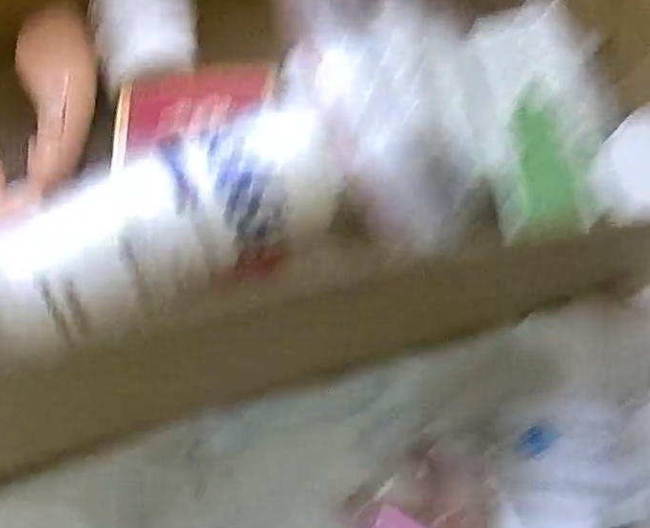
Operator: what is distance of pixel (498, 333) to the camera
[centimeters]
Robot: Approx. 21.4 cm.
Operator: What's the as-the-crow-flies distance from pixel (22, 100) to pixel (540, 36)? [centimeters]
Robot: Approx. 20.6 cm.
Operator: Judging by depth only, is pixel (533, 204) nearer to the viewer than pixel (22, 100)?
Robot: Yes.
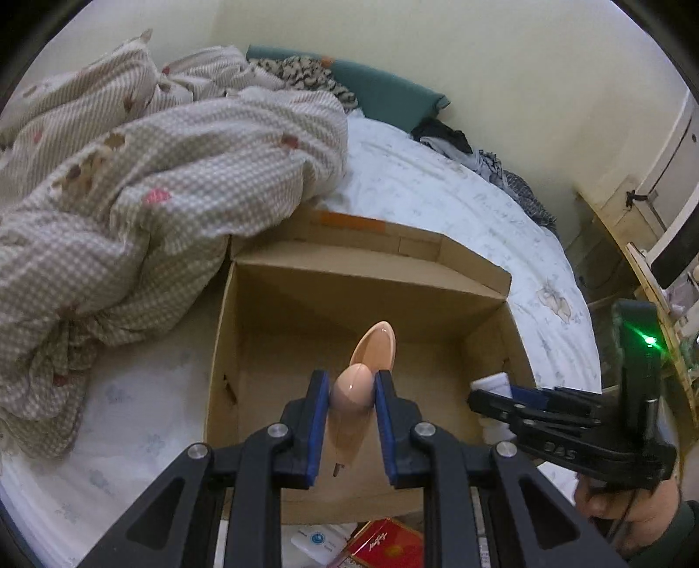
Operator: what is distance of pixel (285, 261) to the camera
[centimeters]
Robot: Approx. 22.5 cm.
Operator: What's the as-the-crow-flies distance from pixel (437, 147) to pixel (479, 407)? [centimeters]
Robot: Approx. 85.7 cm.
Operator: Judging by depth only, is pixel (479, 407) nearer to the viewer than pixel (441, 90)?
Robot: Yes.
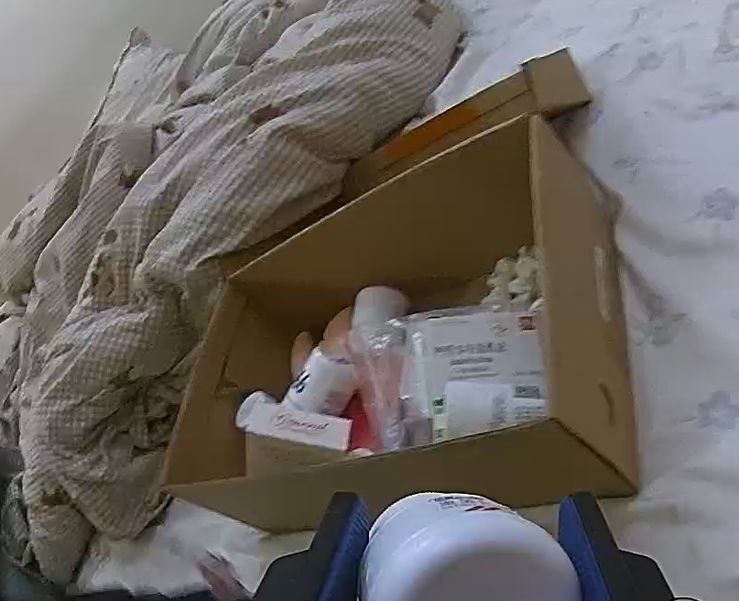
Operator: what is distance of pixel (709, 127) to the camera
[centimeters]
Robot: Approx. 29.7 cm.
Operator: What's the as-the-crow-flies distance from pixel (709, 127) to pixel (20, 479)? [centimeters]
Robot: Approx. 76.7 cm.
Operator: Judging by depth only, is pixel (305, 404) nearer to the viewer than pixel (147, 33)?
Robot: Yes.
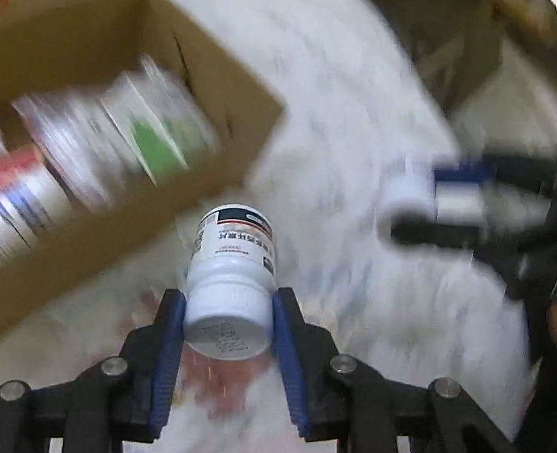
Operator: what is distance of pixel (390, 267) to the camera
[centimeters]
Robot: Approx. 29.2 cm.
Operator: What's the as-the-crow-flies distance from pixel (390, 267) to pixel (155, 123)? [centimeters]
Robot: Approx. 22.1 cm.
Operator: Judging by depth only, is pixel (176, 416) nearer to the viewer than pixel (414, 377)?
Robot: Yes.
